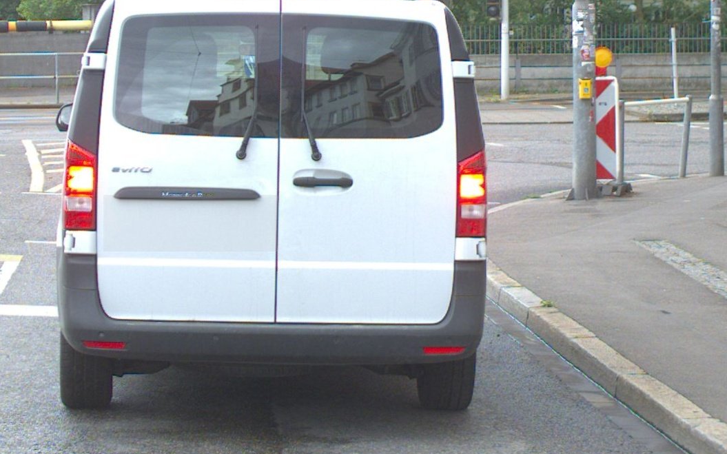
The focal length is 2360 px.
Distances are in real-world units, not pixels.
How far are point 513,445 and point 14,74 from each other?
43666 millimetres

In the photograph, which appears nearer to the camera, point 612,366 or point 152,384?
point 152,384

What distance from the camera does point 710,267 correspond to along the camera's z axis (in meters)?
17.1

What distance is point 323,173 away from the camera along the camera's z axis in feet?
31.8

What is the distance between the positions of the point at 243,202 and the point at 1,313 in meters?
5.02

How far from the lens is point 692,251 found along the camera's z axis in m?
18.2

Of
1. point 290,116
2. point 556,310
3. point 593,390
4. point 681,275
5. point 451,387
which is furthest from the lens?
point 681,275

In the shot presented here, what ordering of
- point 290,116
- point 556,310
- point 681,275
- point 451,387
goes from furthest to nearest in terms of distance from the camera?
1. point 681,275
2. point 556,310
3. point 451,387
4. point 290,116

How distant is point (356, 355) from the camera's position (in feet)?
31.8

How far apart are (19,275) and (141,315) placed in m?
6.86

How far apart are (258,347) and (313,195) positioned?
2.15 ft

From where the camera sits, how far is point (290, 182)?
9676 millimetres

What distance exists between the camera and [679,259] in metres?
17.5

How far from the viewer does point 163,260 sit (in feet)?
31.6

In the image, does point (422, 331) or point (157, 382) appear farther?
point (157, 382)

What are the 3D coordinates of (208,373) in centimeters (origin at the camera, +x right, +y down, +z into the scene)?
(-63, 59, 965)

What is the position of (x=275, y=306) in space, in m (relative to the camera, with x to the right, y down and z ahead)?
(-0.36, 0.33, 9.74)

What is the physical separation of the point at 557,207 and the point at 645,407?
468 inches

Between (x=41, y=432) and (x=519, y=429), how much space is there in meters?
2.09

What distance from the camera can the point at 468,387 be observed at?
10.3 m

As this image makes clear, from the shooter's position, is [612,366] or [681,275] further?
[681,275]

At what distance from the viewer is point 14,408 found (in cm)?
1095

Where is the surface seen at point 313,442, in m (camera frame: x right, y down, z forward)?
(-0.21, 0.90, 9.96)
